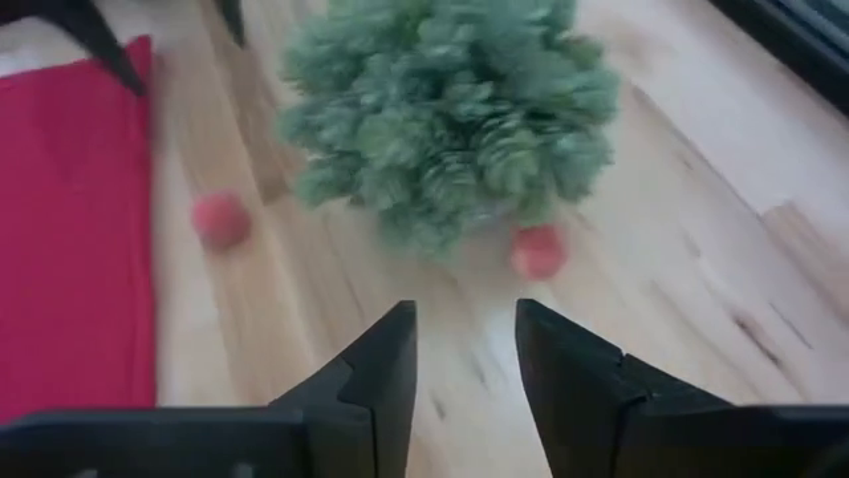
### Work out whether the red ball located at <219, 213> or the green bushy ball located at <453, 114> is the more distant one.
The red ball.

